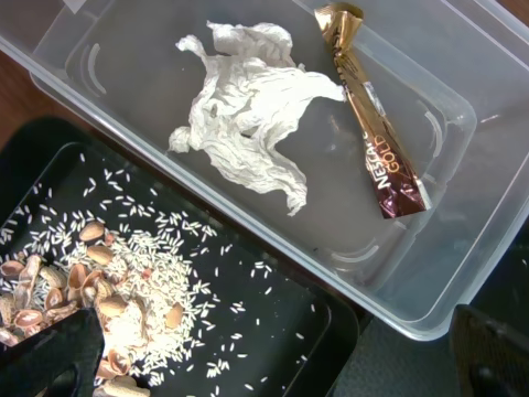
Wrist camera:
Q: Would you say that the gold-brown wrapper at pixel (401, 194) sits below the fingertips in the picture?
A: No
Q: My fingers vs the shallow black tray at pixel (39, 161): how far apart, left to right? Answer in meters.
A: 0.178 m to the left
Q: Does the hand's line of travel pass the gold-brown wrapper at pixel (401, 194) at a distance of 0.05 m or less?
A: No
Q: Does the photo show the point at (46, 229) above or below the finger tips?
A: Above
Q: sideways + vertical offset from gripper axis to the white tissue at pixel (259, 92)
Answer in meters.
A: 0.013 m to the left, then 0.031 m up
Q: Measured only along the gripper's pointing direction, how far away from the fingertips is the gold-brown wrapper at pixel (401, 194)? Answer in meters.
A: 0.174 m
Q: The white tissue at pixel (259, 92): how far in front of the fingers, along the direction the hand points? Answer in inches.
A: 7.0 in
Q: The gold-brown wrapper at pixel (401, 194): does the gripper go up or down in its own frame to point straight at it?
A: Down
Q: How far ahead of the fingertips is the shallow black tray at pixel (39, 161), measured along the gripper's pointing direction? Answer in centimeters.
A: 17.9 cm
